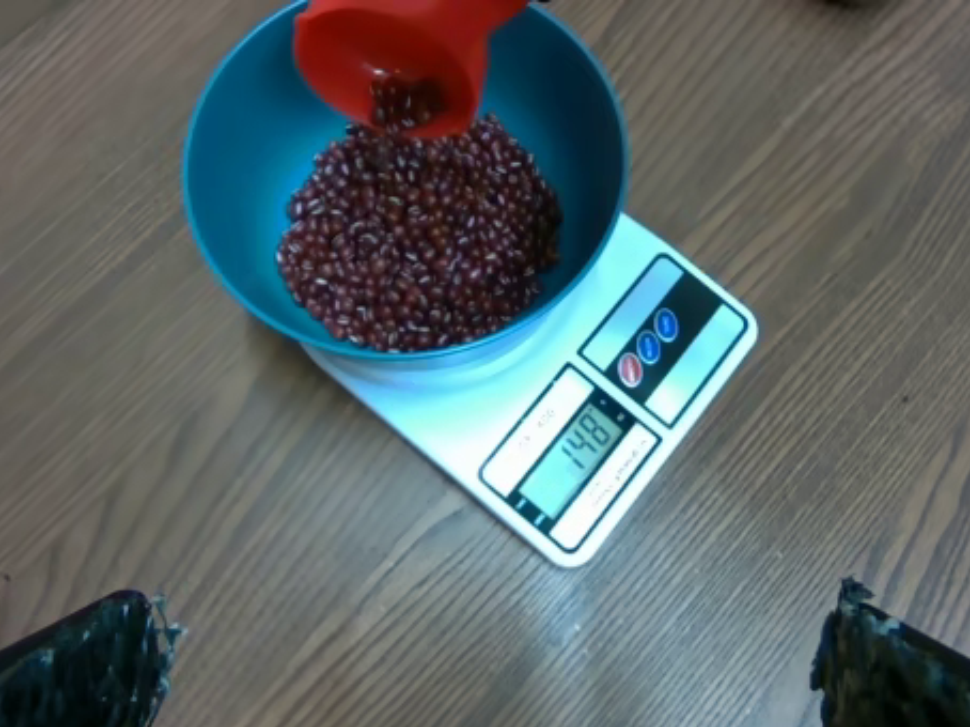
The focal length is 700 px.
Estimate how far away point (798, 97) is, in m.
0.39
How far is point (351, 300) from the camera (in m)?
0.29
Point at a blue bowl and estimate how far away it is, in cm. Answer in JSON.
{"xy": [266, 125], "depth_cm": 29.7}
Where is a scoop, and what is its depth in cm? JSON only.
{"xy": [364, 39], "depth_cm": 22.3}
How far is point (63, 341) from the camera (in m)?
0.35
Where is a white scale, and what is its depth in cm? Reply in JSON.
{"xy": [554, 415], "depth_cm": 31.3}
